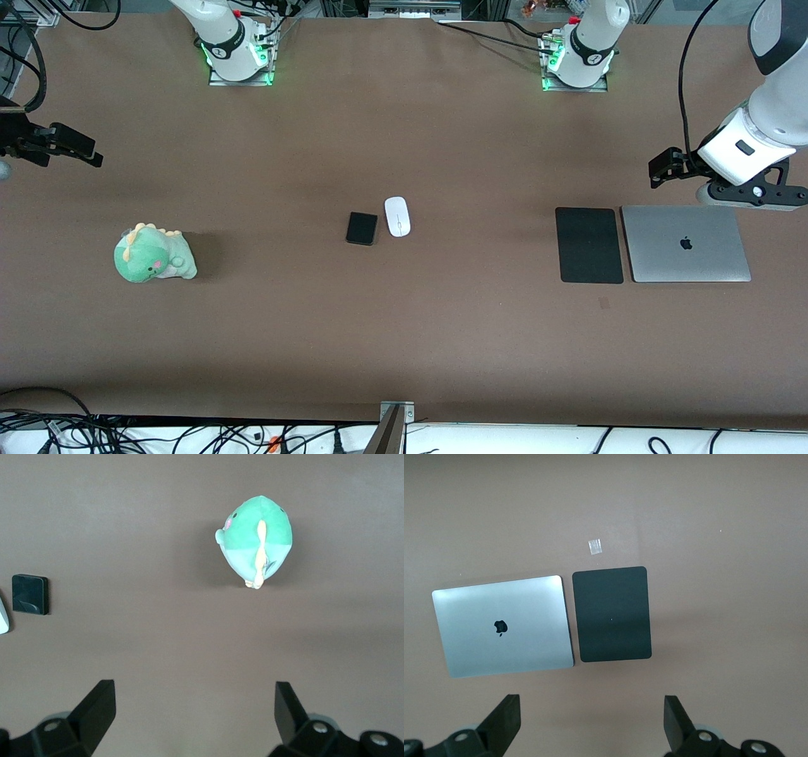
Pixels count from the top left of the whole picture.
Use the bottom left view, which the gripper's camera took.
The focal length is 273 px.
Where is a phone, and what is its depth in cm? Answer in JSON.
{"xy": [30, 594], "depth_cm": 59.7}
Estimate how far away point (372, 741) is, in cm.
9.5
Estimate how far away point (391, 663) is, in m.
0.583
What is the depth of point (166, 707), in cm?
64.0
